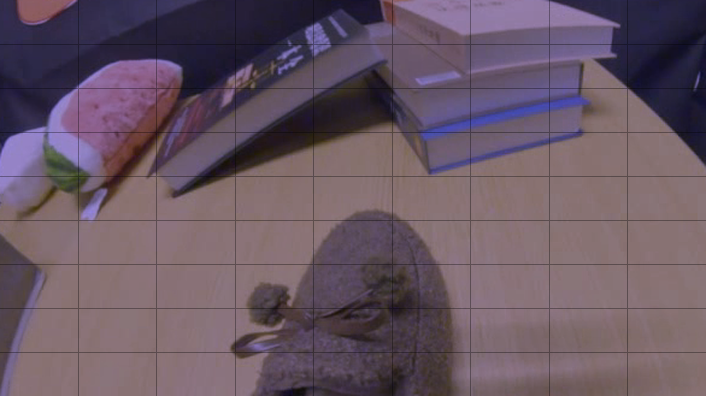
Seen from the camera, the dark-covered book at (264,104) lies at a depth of 35 centimeters.
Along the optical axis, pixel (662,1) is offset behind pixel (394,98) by 14 centimeters.
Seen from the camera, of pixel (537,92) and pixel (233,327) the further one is pixel (537,92).
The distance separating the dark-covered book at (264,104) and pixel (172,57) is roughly 49 centimeters.
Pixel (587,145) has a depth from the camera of 32 centimeters.
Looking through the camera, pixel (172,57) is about 68 centimeters away.
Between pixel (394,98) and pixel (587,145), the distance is 19 centimeters.
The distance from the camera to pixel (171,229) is 35 centimeters.
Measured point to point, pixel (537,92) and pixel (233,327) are 32 centimeters apart.
